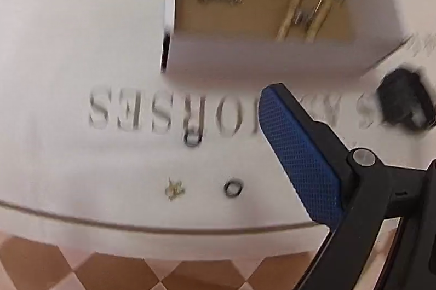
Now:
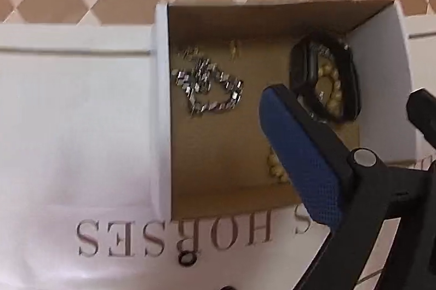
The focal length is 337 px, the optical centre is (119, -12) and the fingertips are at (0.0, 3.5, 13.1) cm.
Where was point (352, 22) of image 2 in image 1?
out of view
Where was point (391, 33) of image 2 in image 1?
out of view
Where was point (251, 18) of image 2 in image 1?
out of view
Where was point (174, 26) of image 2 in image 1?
out of view
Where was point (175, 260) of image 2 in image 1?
[181, 139]
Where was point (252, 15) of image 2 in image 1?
out of view
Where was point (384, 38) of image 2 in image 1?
out of view
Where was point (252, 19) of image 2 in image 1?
out of view
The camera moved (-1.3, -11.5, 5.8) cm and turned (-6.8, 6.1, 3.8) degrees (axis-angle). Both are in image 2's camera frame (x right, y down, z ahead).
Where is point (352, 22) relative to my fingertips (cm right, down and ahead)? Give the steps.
In image 1: out of view, so can't triangulate
Depth: about 21.9 cm
Right of the camera: about 18.4 cm
Down from the camera: about 2.7 cm
Offset = (right, down, depth) - fingertips = (18.4, 2.7, 21.9) - (0.0, 3.5, 13.1) = (18.4, -0.8, 8.8) cm
Would the fingertips close on that exact spot? no
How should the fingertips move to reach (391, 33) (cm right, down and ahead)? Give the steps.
In image 1: out of view, so can't triangulate
Depth: about 18.5 cm
Right of the camera: about 19.9 cm
Down from the camera: about 3.3 cm
Offset = (right, down, depth) - fingertips = (19.9, 3.3, 18.5) - (0.0, 3.5, 13.1) = (19.9, -0.2, 5.4) cm
Would the fingertips close on that exact spot? no
